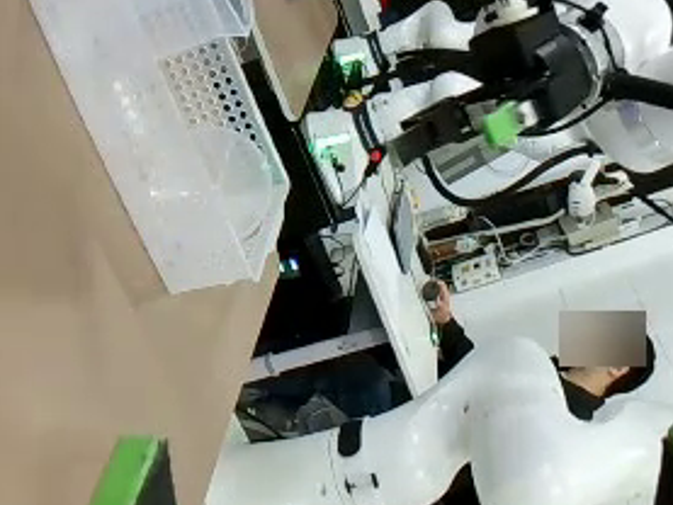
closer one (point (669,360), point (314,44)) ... point (314,44)
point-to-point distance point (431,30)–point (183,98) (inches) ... 79.0
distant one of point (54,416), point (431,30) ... point (431,30)
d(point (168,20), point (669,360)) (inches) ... 144.2
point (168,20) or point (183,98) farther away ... point (183,98)
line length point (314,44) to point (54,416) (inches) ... 74.1
